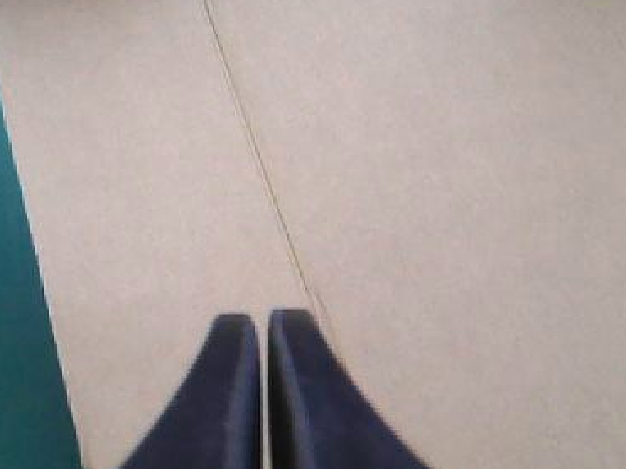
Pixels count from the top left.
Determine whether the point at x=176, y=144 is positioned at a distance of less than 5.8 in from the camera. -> No.
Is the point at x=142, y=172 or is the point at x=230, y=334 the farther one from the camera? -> point at x=142, y=172
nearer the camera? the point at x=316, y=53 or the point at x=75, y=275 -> point at x=75, y=275
